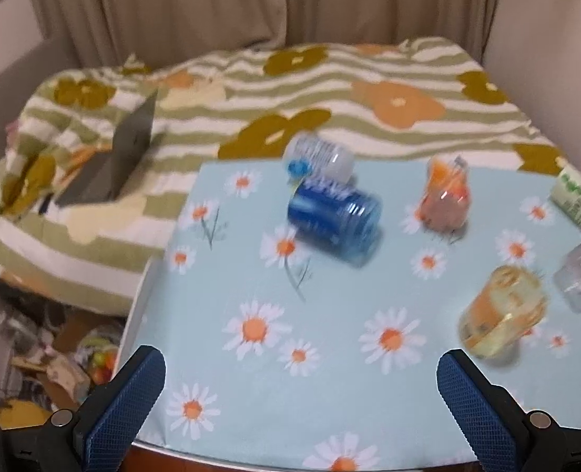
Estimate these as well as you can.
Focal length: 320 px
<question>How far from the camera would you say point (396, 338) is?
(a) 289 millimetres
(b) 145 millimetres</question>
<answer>a</answer>
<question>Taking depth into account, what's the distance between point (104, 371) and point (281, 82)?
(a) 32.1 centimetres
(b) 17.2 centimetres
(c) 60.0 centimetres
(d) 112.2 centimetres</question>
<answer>d</answer>
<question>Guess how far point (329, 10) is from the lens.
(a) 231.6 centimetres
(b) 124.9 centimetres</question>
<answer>b</answer>
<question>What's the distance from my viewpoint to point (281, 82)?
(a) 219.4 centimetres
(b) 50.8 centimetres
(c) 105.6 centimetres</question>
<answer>c</answer>
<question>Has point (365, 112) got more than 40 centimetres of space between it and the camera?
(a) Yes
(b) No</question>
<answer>a</answer>
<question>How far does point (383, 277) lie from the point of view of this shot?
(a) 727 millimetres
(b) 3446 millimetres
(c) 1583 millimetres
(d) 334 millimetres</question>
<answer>d</answer>
